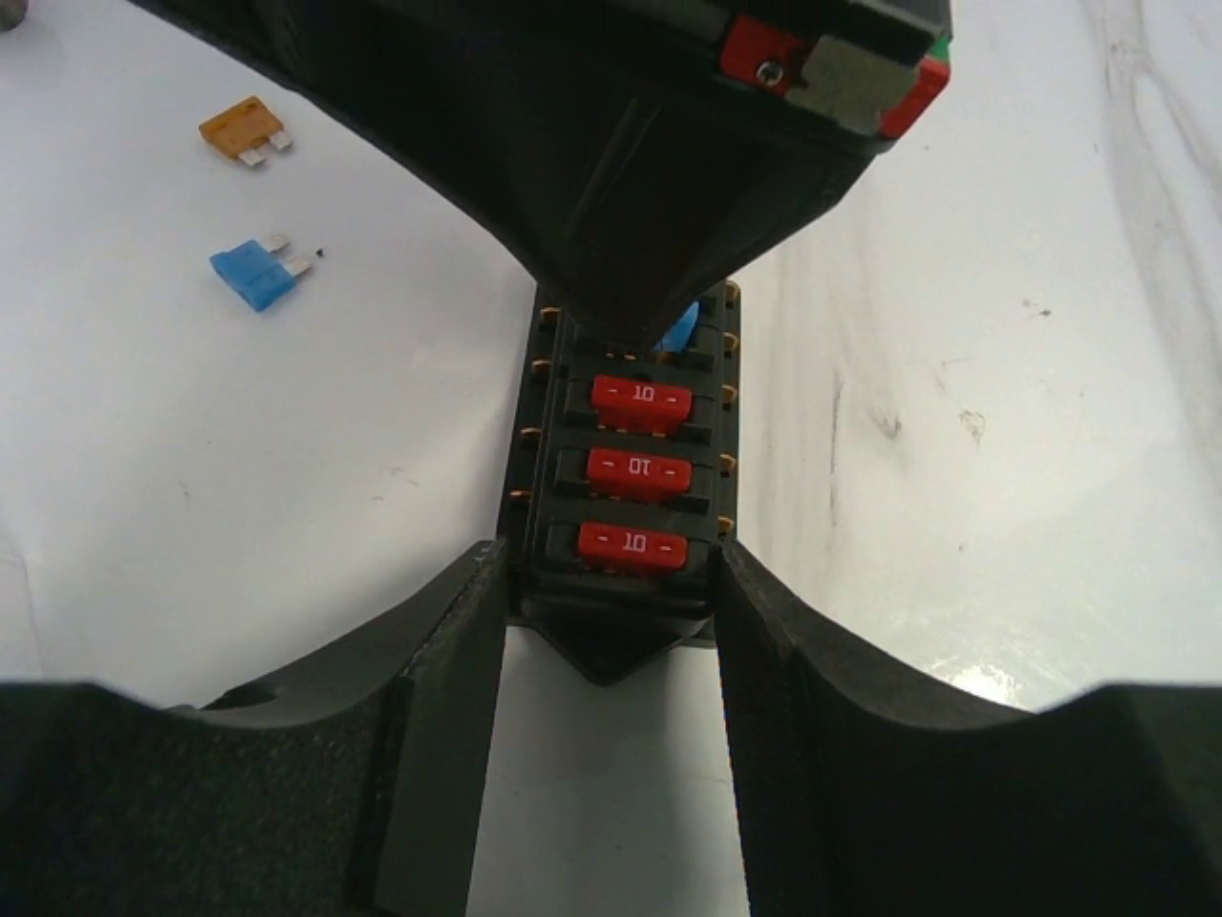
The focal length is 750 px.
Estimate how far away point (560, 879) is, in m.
0.140
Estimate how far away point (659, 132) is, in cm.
9.1
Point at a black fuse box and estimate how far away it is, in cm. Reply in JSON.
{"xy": [621, 476], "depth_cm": 13.8}
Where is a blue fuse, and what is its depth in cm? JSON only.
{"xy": [256, 276], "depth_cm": 18.5}
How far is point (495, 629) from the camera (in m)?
0.124
